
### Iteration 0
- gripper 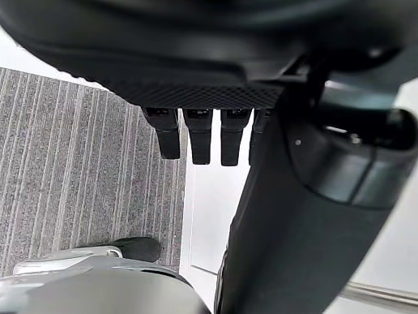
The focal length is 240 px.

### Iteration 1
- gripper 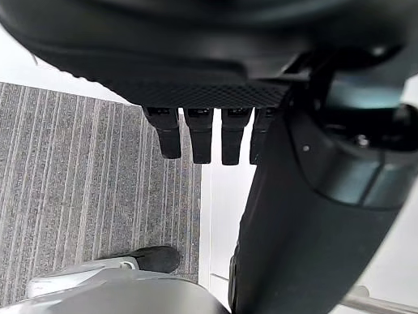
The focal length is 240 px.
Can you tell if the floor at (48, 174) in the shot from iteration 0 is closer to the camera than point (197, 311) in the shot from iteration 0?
No.

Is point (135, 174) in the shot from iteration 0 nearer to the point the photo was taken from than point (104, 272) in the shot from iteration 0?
No.

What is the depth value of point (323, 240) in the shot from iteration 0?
1.9 inches.

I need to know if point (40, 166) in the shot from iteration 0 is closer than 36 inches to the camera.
Yes.

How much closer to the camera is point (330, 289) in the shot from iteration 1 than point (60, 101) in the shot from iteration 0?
21.9 inches.

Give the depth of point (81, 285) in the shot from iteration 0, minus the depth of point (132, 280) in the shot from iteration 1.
-1.0 inches.

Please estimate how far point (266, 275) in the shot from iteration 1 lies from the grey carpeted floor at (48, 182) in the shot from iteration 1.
24.9 inches.

